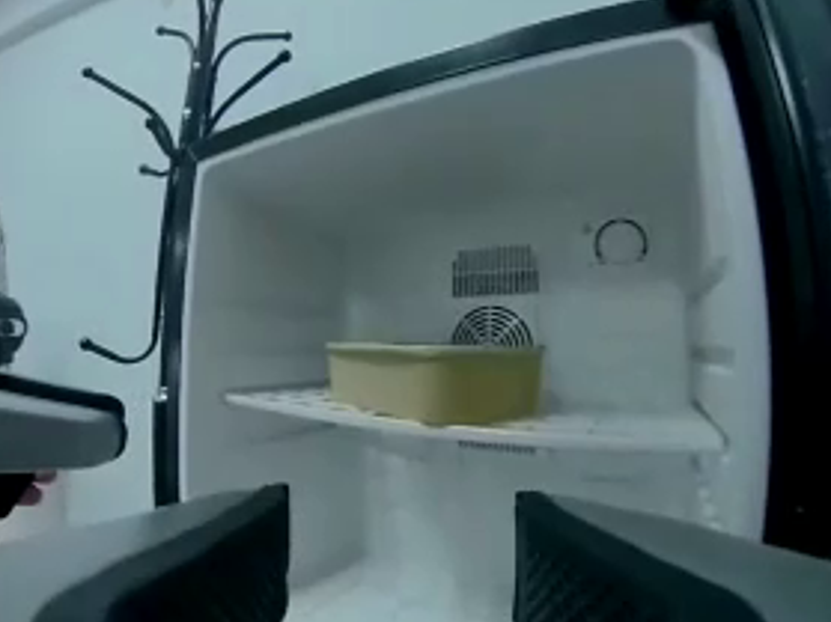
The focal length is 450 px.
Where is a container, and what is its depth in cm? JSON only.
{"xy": [436, 382], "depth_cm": 25.6}
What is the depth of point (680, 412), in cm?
29.1
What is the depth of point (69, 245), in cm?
101.0
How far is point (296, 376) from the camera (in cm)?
43.1
